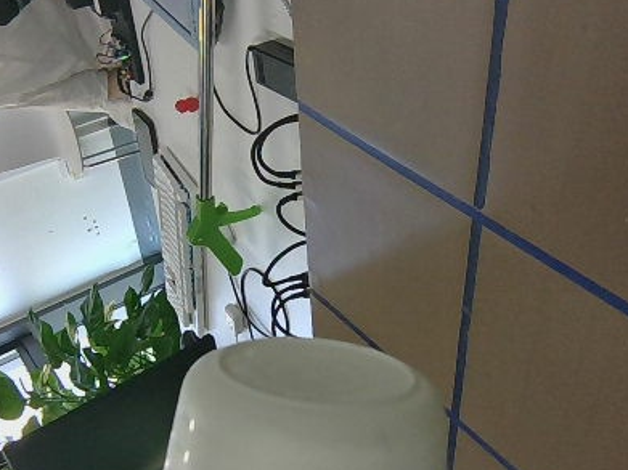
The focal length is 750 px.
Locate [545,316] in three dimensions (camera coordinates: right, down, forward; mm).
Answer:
(170, 60, 556)

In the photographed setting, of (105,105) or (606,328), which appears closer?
(606,328)

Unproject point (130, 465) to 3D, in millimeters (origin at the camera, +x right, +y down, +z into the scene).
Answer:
(-270, 341, 1081)

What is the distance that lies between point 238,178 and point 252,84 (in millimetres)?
185

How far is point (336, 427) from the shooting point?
0.141m

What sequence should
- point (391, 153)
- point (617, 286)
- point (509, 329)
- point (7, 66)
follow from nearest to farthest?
point (617, 286), point (509, 329), point (391, 153), point (7, 66)

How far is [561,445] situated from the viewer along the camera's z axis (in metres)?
0.602

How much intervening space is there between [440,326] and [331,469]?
0.551 meters

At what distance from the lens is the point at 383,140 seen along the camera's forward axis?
63.8 cm

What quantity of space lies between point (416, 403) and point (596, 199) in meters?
0.361

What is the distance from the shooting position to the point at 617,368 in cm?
51.6

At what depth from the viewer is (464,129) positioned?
54.9cm

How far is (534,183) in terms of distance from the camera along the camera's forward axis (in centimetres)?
51.2

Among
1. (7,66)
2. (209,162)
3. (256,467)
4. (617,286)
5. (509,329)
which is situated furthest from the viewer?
(7,66)

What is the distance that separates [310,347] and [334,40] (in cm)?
50.3

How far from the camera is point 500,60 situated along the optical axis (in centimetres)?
49.6

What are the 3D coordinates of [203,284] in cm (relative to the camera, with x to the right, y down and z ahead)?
(-21.5, 9.7, 144.0)

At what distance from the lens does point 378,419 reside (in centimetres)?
14.5

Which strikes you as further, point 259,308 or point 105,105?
point 105,105

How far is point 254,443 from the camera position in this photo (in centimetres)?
14.1

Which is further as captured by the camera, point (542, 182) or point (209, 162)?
point (209, 162)

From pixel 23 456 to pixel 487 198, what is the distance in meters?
0.707

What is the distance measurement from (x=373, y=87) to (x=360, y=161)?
3.18 inches
